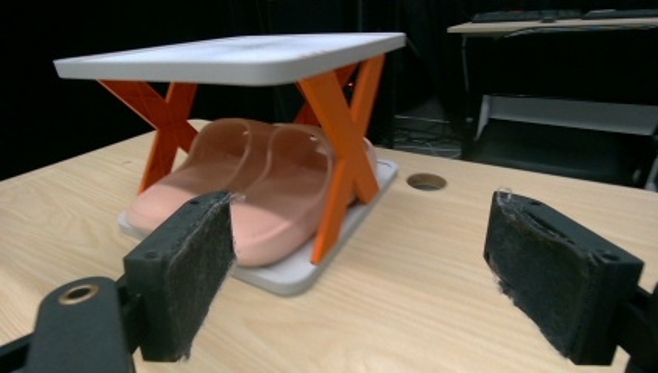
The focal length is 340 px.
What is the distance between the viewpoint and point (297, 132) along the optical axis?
35.9 cm

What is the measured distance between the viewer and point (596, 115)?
136.4 cm

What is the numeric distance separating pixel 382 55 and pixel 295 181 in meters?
0.147

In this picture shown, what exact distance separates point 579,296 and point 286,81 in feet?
0.549

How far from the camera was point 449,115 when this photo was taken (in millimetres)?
2166

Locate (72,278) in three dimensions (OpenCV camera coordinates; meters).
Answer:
(-0.226, 0.082, 0.295)

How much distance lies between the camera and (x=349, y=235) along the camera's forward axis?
329 millimetres

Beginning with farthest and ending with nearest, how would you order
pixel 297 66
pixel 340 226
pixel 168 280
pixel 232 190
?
pixel 232 190, pixel 340 226, pixel 297 66, pixel 168 280

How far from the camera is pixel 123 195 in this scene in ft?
1.429

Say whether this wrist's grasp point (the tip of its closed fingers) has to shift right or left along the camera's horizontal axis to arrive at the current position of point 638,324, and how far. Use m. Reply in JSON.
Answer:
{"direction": "right", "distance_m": 0.046}

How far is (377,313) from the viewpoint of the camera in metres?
0.246

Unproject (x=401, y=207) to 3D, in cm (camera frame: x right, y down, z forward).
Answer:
(8.0, 2.3, 37.1)

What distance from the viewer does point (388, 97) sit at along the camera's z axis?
5.944 feet

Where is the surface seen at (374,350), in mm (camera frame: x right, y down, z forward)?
(30, 107, 219)

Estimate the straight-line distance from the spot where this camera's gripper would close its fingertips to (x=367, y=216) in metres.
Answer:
0.250

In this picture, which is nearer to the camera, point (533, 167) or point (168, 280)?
point (168, 280)

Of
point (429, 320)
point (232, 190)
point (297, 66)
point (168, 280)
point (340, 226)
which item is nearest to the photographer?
point (168, 280)

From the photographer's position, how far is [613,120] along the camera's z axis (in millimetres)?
1356

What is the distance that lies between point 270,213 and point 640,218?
0.360 m

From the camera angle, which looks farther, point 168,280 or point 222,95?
point 222,95

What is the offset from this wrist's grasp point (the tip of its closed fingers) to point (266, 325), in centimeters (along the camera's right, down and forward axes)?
(-5.3, 9.3, 12.8)

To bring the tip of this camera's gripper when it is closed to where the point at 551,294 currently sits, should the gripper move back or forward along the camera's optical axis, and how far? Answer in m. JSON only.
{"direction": "back", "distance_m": 0.040}

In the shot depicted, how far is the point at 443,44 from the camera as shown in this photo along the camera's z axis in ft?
6.232

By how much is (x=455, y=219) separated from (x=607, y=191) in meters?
0.191

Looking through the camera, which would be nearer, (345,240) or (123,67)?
(123,67)

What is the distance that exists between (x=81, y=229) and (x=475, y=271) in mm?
404

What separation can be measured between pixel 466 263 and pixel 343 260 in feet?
0.344
